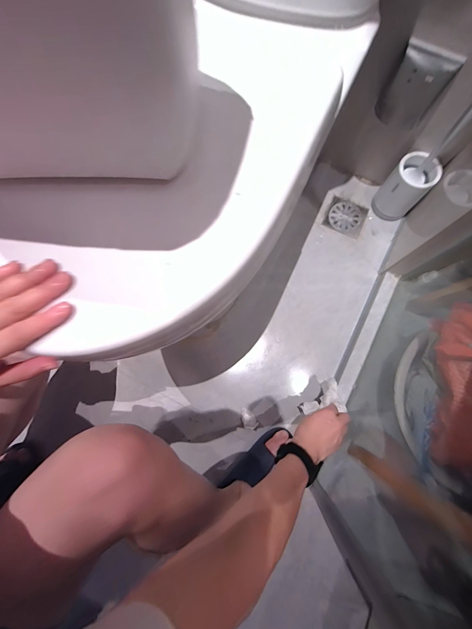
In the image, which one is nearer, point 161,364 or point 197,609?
point 197,609

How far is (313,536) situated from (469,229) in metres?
0.659

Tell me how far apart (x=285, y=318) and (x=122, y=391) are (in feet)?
1.423

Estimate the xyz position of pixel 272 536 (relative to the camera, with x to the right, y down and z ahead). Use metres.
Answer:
(0.037, 0.223, 0.276)

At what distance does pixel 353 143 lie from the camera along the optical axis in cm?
68.6

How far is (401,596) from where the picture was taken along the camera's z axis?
22.26 inches

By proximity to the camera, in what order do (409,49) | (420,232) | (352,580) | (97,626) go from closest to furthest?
(97,626) → (409,49) → (352,580) → (420,232)

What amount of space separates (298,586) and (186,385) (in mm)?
475

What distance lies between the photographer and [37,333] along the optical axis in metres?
0.226

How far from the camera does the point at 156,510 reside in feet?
0.897

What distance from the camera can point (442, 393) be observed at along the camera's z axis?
0.465m

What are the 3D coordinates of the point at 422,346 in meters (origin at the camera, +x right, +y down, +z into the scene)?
(0.374, 0.065, 0.551)

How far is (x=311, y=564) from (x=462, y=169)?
90.6cm

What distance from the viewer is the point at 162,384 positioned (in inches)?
26.04

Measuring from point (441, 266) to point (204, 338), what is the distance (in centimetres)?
53.1

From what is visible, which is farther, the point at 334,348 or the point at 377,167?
the point at 377,167

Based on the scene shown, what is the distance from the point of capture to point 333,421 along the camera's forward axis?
47.3 centimetres

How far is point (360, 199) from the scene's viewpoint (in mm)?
759

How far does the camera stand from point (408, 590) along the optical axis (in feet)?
1.874

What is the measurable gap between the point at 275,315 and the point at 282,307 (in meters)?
0.027

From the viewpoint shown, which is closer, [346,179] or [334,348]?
[334,348]

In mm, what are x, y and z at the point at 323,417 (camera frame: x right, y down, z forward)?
(151, 179, 477)

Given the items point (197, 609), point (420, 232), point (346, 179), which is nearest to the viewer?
point (197, 609)
